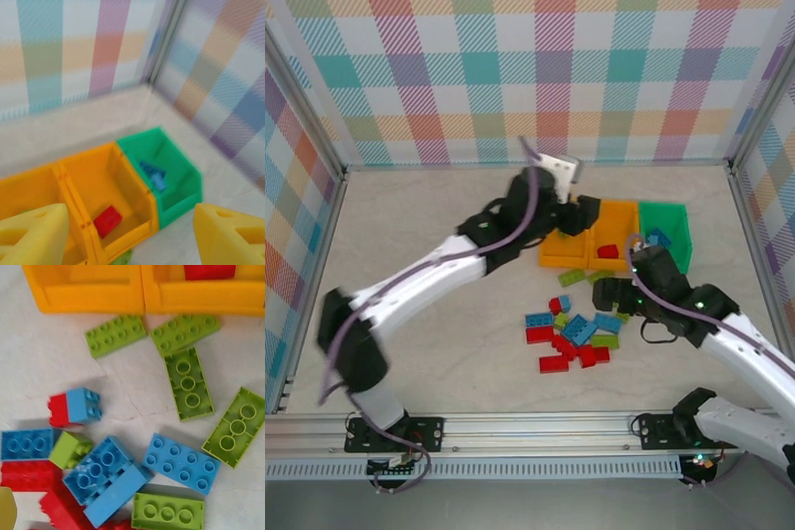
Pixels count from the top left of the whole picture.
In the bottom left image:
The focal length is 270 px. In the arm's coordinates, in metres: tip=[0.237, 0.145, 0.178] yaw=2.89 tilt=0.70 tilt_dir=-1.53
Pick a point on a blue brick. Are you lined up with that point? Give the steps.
Blue brick: at (181, 462)
Spot straight below the gripper: (184, 472)
Gap right in the picture ~ -0.002 m
Gap up in the picture ~ 0.008 m
Picture right, in the arm's axes = (cos(yaw), sin(yaw)) = (cos(2.89), sin(2.89)) = (-0.969, 0.249)
Picture up, in the arm's axes = (-sin(yaw), cos(yaw)) = (-0.249, -0.969)
Move = gap right * picture right + gap up * picture up = -0.002 * (-0.969, 0.249) + 0.008 * (-0.249, -0.969) = (0.000, -0.008) m
Goal = tip + move = (0.237, 0.145) + (0.000, -0.008) = (0.237, 0.137) m
Length of the move = sqrt(0.000**2 + (-0.008)**2) = 0.008 m
Lined up (within 0.02 m)? 0.008 < 0.02, so yes
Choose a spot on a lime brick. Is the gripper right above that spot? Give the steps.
Lime brick: at (168, 514)
Spot straight below the gripper: (184, 472)
Gap right in the picture ~ -0.017 m
Gap up in the picture ~ -0.037 m
Picture right, in the arm's axes = (cos(yaw), sin(yaw)) = (cos(2.89), sin(2.89)) = (-0.969, 0.249)
Picture up, in the arm's axes = (-sin(yaw), cos(yaw)) = (-0.249, -0.969)
Move = gap right * picture right + gap up * picture up = -0.017 * (-0.969, 0.249) + (-0.037) * (-0.249, -0.969) = (0.026, 0.032) m
Goal = tip + move = (0.237, 0.145) + (0.026, 0.032) = (0.263, 0.177) m
Length of the move = sqrt(0.026**2 + 0.032**2) = 0.041 m
Lined up (within 0.02 m)? 0.041 >= 0.02, so no
